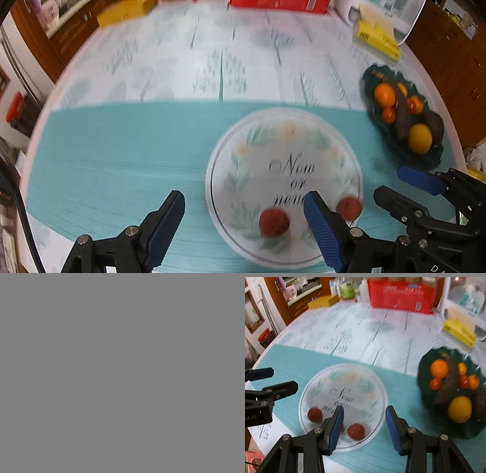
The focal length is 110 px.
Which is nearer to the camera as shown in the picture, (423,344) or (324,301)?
(423,344)

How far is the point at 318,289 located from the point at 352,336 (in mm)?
1637

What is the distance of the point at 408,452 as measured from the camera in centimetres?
6.1

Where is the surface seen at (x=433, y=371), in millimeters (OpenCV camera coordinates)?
(147, -7, 215)

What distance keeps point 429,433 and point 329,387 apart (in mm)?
236

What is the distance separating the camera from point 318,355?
1.040 feet

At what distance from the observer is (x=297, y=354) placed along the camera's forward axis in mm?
337

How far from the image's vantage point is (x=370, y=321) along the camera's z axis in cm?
39.0

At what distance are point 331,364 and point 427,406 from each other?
24.7 cm

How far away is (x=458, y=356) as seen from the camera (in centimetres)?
23.7

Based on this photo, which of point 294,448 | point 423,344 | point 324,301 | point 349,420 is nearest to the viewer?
point 294,448

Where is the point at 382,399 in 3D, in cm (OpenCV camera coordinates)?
(3.4, 4.9, 22.2)

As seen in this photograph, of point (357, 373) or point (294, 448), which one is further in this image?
point (357, 373)

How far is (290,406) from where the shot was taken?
231 millimetres

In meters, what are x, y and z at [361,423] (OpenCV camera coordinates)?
(-0.008, 0.091, 0.199)

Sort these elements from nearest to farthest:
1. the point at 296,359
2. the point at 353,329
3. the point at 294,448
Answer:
the point at 294,448 < the point at 296,359 < the point at 353,329

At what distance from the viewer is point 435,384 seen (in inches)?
7.88

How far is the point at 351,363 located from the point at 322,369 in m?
0.08

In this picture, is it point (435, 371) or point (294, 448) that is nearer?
point (294, 448)

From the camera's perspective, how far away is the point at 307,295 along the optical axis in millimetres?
1146

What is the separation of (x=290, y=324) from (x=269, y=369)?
53.5cm

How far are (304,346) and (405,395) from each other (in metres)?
0.35

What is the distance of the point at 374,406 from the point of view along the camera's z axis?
0.22m
